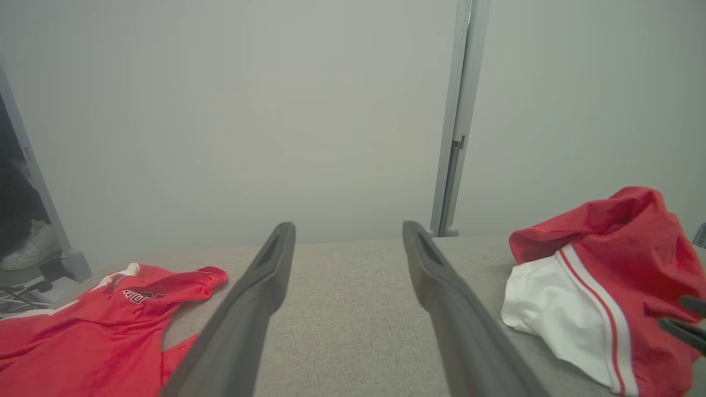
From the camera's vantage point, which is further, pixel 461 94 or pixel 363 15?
pixel 461 94

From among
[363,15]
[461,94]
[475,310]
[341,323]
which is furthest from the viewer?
[461,94]

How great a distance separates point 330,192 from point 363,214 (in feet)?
0.359

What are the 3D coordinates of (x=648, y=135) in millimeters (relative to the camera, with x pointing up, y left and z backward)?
(158, -822, -719)

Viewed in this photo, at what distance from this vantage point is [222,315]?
0.067 m

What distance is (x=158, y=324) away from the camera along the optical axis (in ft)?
0.863

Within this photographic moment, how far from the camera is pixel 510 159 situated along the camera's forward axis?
713 mm

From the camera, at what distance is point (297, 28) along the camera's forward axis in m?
0.553

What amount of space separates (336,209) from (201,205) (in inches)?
12.79

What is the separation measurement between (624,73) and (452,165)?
0.488 metres

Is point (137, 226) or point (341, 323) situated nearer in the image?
point (341, 323)

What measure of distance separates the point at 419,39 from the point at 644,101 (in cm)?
64.0

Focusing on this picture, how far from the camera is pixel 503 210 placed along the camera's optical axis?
0.767 metres

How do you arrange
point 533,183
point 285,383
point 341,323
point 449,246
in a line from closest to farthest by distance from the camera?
1. point 285,383
2. point 341,323
3. point 449,246
4. point 533,183

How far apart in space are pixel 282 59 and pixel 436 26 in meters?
0.337

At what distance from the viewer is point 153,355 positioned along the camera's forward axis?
0.747 feet

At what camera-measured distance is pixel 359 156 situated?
66.4 cm

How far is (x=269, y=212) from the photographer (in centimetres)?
68.3

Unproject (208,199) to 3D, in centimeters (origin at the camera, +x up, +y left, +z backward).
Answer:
(-1.7, 34.2, -65.1)

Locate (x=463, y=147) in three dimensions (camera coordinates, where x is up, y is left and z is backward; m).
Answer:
(0.112, -0.281, -0.690)

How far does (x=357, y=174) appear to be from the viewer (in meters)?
0.680

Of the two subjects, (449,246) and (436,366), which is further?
(449,246)
